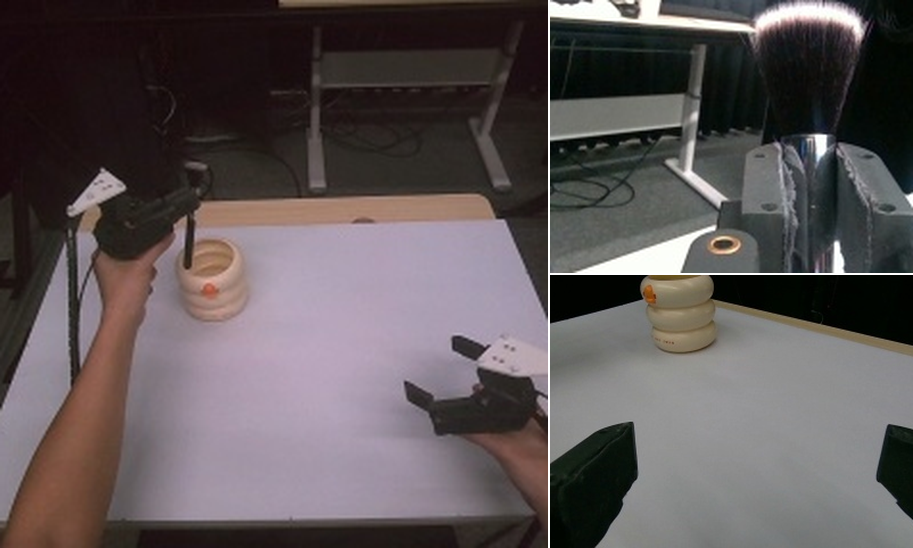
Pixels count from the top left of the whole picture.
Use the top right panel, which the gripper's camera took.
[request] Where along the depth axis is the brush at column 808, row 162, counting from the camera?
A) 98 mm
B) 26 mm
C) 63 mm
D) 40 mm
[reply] A
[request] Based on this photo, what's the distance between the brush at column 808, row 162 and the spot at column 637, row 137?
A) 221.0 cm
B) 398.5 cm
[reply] A
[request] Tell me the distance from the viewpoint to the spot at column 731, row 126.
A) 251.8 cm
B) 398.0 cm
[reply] A
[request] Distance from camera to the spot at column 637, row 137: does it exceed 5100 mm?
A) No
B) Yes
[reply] A
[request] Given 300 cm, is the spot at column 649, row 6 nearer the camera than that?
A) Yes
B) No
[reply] A
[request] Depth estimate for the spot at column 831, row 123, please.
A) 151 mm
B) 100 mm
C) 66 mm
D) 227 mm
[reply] B
